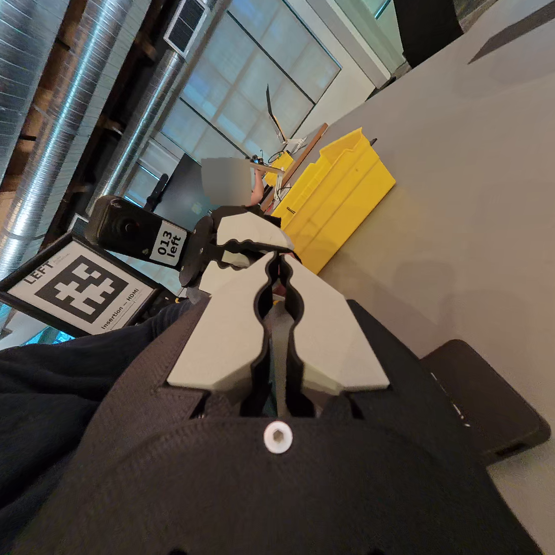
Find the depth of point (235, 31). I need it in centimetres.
The camera is 390.2 cm from point (235, 31).

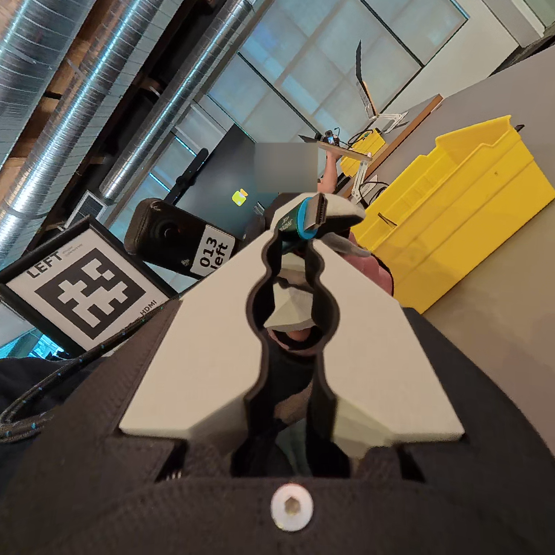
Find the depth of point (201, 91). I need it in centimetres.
The camera is 489.0 cm from point (201, 91).

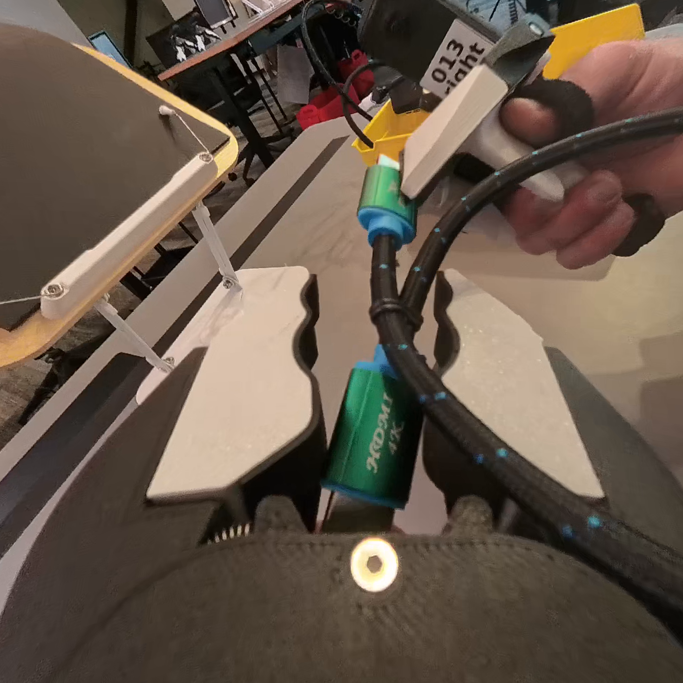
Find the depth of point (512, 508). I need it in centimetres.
The camera is 6.3 cm from point (512, 508).

